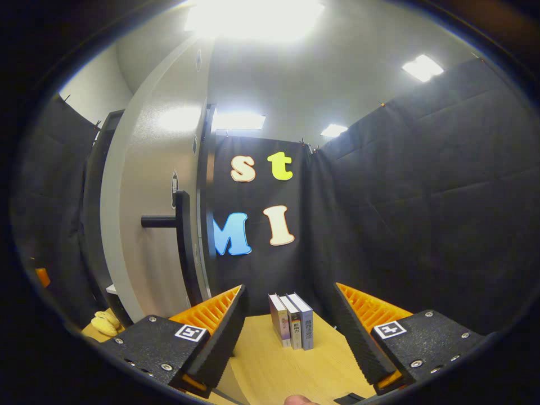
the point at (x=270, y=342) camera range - 491 mm
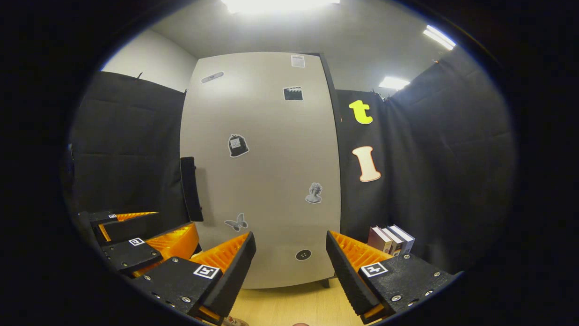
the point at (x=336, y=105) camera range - 318 mm
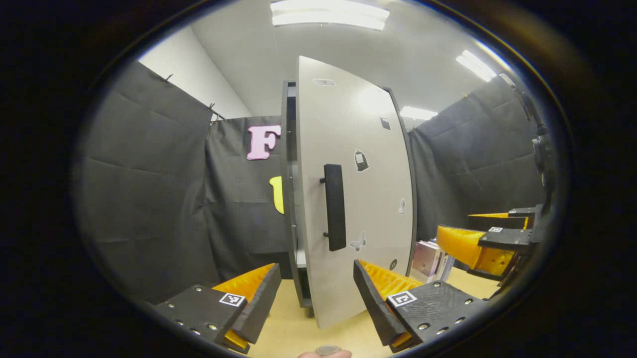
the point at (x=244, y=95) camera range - 2367 mm
